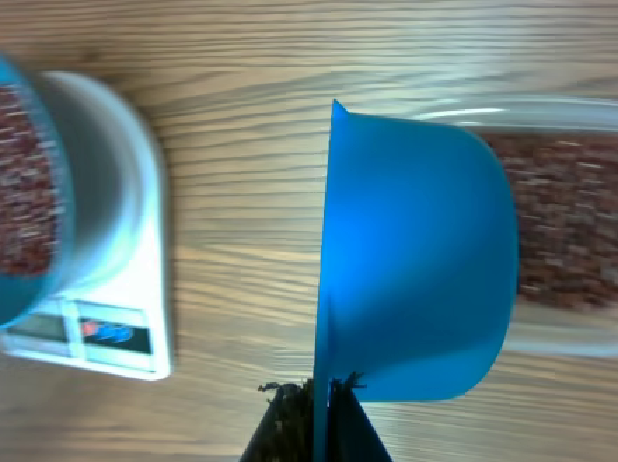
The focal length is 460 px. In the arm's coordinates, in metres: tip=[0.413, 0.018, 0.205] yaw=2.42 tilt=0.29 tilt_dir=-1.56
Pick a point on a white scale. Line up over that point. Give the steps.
White scale: pixel (98, 328)
Spot straight below the gripper: (392, 228)
Gap right in the picture ≈ -0.217 m
Gap up in the picture ≈ -0.084 m
Picture right, in the arm's axes = (cos(yaw), sin(yaw)) = (cos(2.42), sin(2.42)) = (-0.751, 0.661)
Picture up, in the arm's axes = (-sin(yaw), cos(yaw)) = (-0.661, -0.751)
Move = gap right × picture right + gap up × picture up = -0.217 × (-0.751, 0.661) + (-0.084) × (-0.661, -0.751) = (0.218, -0.080) m
Goal = tip + move = (0.413, 0.018) + (0.218, -0.080) = (0.631, -0.062) m
Length of the move = √(0.218² + (-0.080)²) = 0.232 m
Already lined up (within 0.02 m)? 0.232 ≥ 0.02, so no
